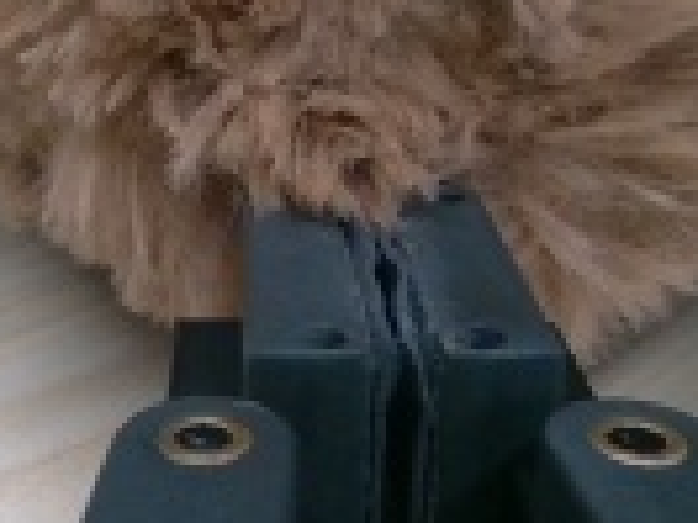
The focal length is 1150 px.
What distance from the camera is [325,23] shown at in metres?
0.097

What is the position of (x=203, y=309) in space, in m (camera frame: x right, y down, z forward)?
(-0.015, 0.005, 0.115)

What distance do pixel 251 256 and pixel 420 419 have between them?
0.067ft

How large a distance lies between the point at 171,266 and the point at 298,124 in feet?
0.077

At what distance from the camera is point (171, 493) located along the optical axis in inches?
2.61

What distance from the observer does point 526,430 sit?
0.080 m

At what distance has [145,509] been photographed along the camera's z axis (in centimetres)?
6.5

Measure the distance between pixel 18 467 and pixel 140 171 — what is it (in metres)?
0.057

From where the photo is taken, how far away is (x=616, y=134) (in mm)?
108

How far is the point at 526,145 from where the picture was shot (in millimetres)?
107

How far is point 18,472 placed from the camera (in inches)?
5.68

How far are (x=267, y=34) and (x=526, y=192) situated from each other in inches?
1.18

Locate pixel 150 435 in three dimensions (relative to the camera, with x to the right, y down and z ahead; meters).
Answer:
(-0.013, 0.011, 0.072)

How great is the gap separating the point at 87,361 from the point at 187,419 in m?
0.090

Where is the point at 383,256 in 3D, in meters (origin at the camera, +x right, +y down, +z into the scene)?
(0.003, -0.001, 0.094)

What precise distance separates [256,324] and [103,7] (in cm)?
3.3

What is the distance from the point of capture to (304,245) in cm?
9.3

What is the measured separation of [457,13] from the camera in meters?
0.099
